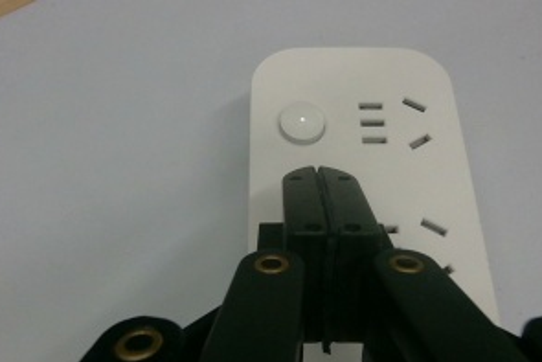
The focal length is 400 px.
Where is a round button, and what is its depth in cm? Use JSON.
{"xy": [304, 122], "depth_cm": 12.7}
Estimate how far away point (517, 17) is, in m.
0.190
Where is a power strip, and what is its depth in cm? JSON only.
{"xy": [355, 114], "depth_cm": 13.0}
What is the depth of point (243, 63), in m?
0.176
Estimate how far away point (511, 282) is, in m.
0.143
